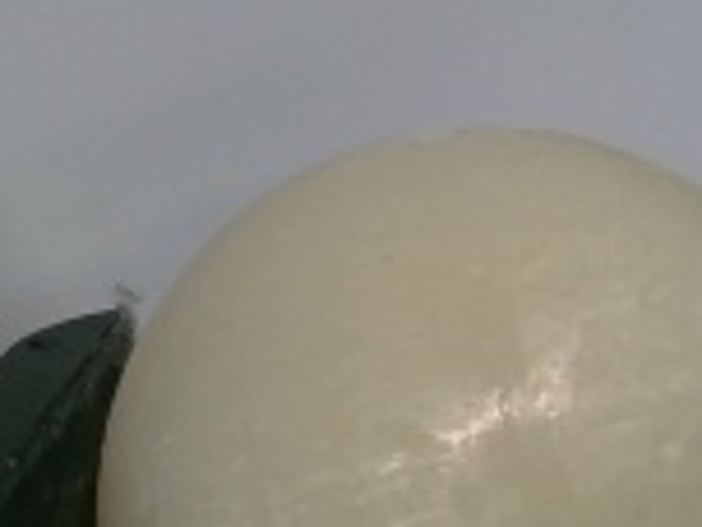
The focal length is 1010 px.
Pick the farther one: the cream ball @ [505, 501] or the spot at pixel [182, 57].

The spot at pixel [182, 57] is further.

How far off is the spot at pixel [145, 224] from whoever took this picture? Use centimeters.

Looks like 19.8 cm.

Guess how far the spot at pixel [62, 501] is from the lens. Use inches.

Depth: 3.0 in.

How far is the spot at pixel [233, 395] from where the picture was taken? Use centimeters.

Looks like 7.6 cm.

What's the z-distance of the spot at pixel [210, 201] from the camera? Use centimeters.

20.2 cm.

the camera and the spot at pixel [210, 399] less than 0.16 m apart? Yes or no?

Yes.

